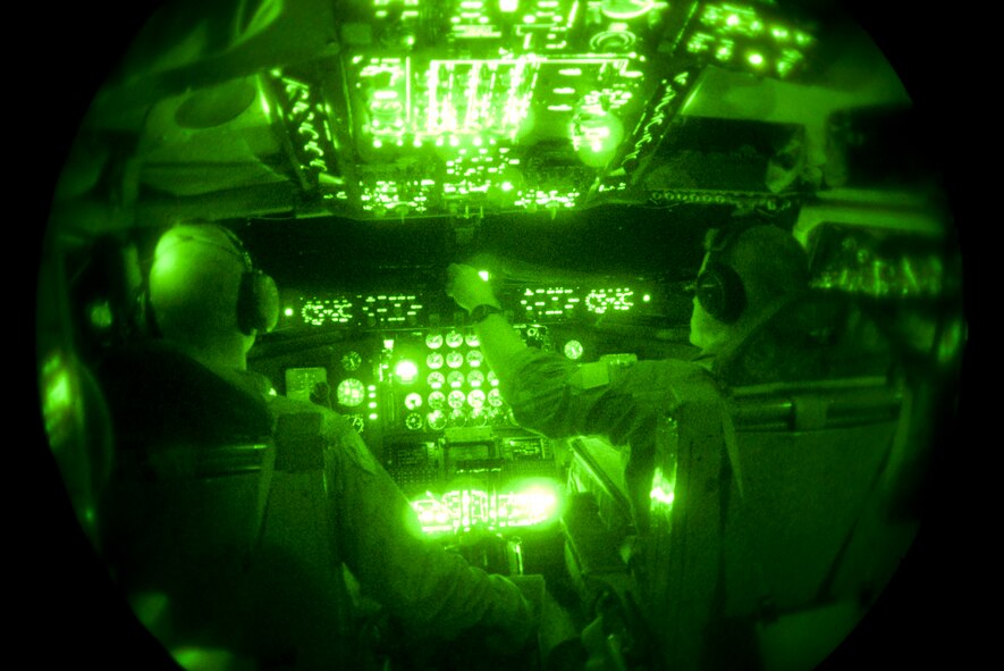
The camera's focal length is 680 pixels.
camera depth of the headset at column 247, row 294 ... 1.079m
pixel column 191, row 486 depth estimate ... 0.980m
depth at pixel column 734, row 527 ... 1.051m
pixel column 743, row 539 distance to camera ... 1.060m
viewer distance to pixel column 166, row 372 ... 0.957m
distance the headset at column 247, row 294 to pixel column 166, row 372 ... 0.183m
